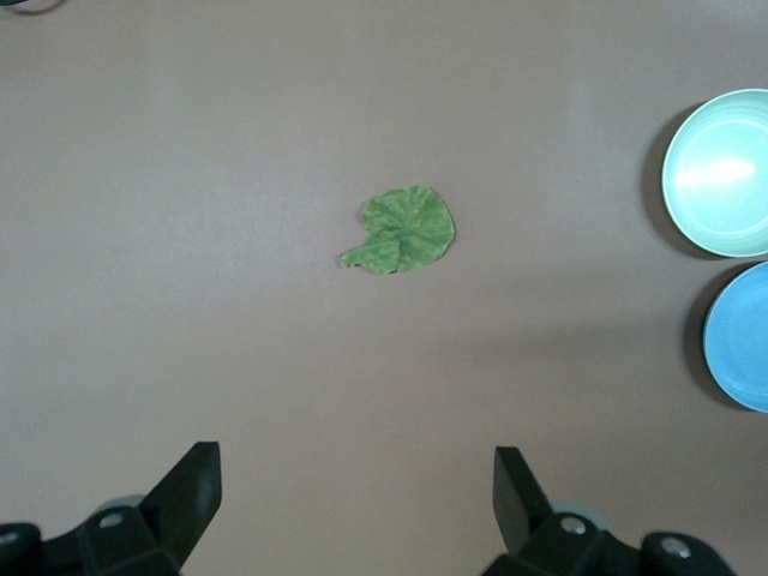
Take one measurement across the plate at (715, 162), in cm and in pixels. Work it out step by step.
Real size ≈ 18.2 cm
Opposite edges: (714, 99), (714, 252)
Apparent size = 252 - 99 = 153 px
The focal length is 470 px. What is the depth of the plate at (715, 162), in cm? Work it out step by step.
Depth = focal length · real size / apparent size = 470 · 18.2 / 153 = 55.9 cm
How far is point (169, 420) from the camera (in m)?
0.621
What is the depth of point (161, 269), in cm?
60.5
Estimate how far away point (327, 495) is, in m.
0.624
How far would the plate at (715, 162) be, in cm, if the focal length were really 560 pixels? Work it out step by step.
Depth = focal length · real size / apparent size = 560 · 18.2 / 153 = 66.6 cm
